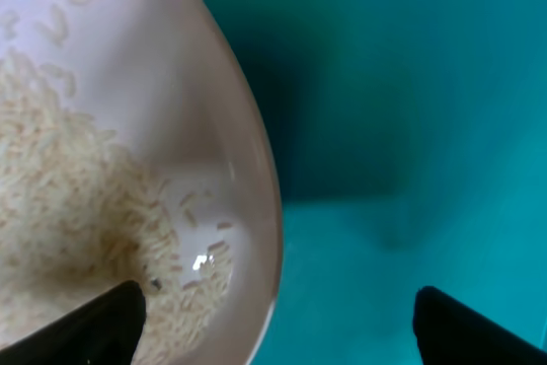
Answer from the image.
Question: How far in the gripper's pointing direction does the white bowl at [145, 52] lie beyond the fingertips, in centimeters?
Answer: 1.8 cm

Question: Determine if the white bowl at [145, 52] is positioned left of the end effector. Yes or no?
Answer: Yes

